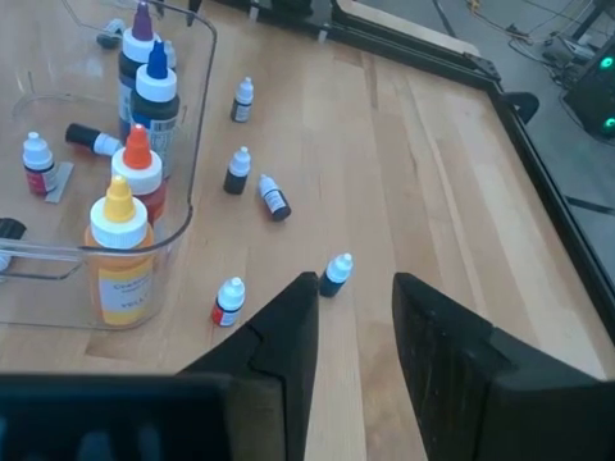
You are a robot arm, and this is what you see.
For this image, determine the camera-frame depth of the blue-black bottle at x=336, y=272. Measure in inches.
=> 12.6 inches
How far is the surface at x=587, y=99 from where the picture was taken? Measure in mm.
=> 3159 millimetres
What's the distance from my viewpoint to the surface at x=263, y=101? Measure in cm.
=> 48.3 centimetres
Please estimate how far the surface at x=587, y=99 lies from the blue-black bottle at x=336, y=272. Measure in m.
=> 3.716 metres
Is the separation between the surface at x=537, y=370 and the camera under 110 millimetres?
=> yes
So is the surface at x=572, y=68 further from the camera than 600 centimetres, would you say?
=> no
